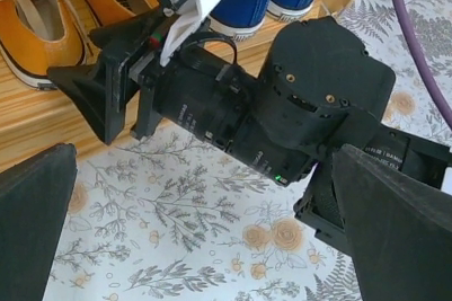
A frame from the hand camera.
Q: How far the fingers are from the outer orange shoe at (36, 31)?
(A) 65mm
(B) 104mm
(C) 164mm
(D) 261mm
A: (D)
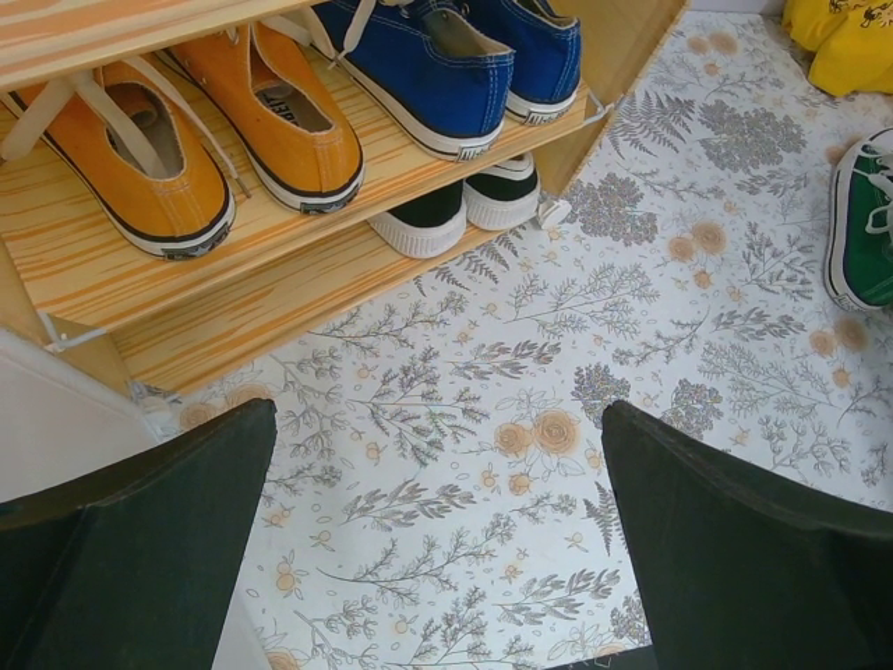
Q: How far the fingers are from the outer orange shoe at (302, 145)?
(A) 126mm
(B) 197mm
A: (B)
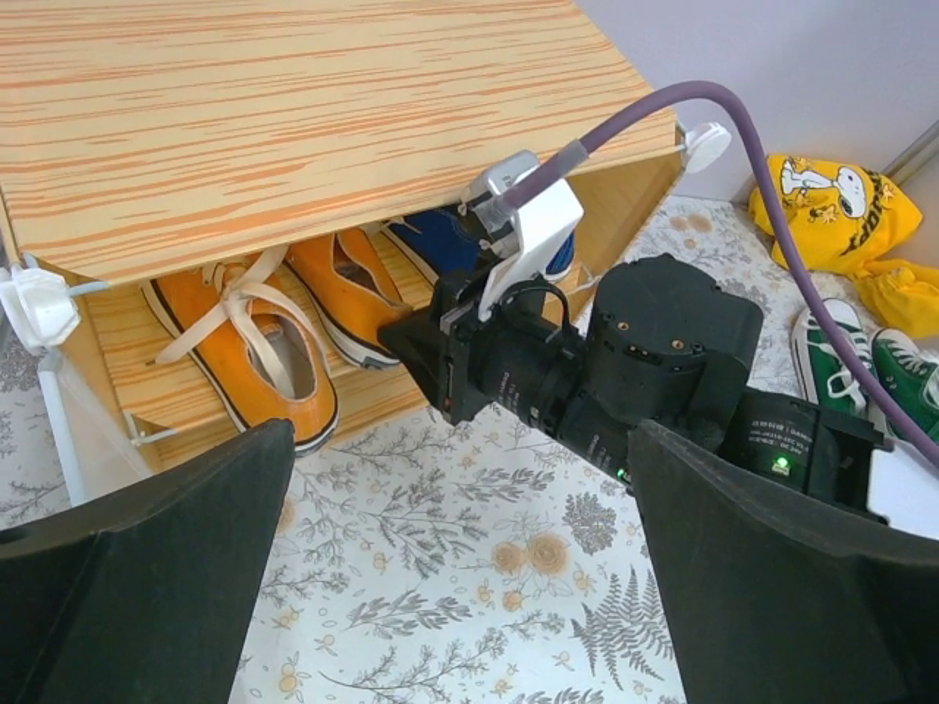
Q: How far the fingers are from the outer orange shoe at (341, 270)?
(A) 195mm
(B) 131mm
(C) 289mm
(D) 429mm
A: (C)
